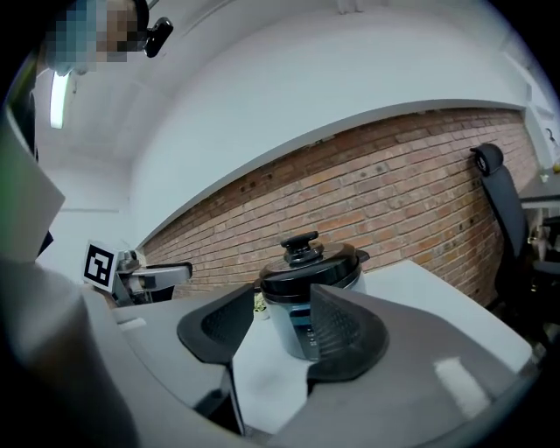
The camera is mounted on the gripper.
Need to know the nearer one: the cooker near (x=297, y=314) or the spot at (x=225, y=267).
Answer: the cooker near (x=297, y=314)
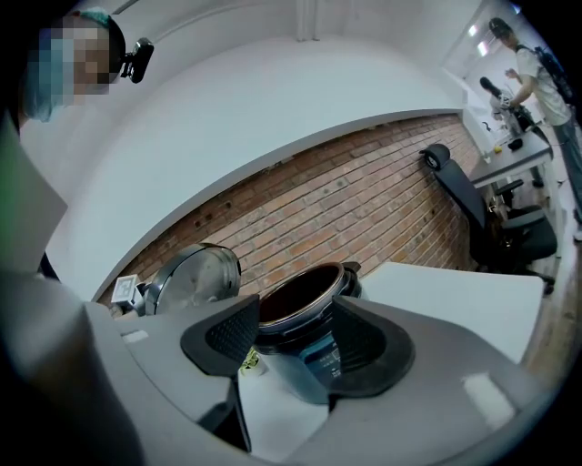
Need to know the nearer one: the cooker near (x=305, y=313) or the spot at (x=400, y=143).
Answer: the cooker near (x=305, y=313)
